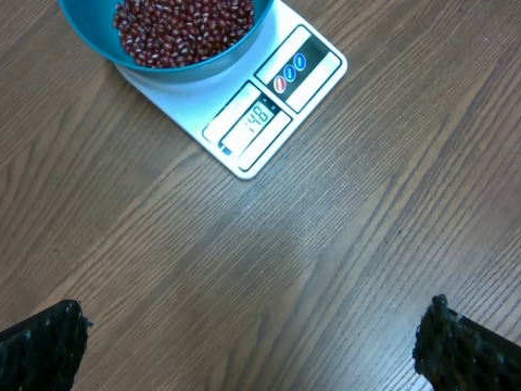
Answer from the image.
1. How far forward must the end effector still travel before its fingertips come level with the white scale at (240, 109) in cm?
25.5cm.
2. How far forward must the end effector still travel before its fingertips come level with the blue bowl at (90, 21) in cm?
23.5cm.
3. To point my fingers straight at the blue bowl, up or down in my image?
Up.
4. Is the blue bowl located at the right of the gripper, in this picture? Write 1 for yes and 0 for no.
0
5. What lateral offset do the fingertips have to make up to be aligned with the white scale in cm?
1.6cm to the left.
